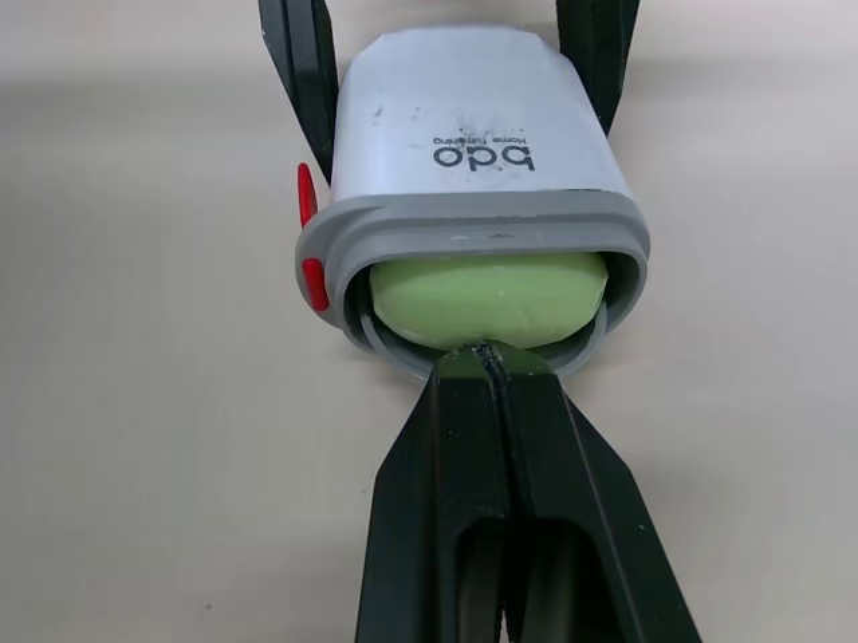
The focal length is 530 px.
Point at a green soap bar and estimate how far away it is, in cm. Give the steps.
Pixel: (519, 300)
Endpoints: (375, 305), (601, 299)
Size in pixels = sqrt((601 - 375)^2 + (305 - 299)^2) = 226 px
Real size: about 4.5 cm
Depth = focal length * real size / size in pixels = 530 * 4.5 / 226 = 10.6 cm
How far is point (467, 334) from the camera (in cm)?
10.2
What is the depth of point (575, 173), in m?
0.106
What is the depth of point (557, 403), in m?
0.069
